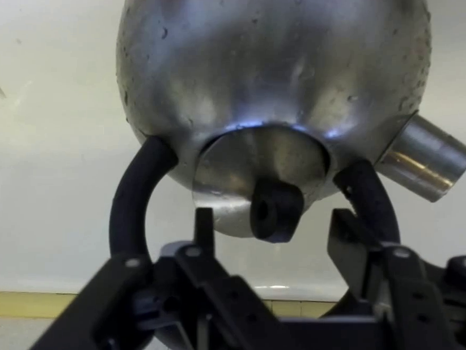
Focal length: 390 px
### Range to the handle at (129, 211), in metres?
0.152

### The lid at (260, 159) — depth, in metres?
0.152

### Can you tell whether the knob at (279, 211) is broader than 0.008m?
yep

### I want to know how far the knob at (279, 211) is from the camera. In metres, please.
0.147

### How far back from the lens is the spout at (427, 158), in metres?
0.180

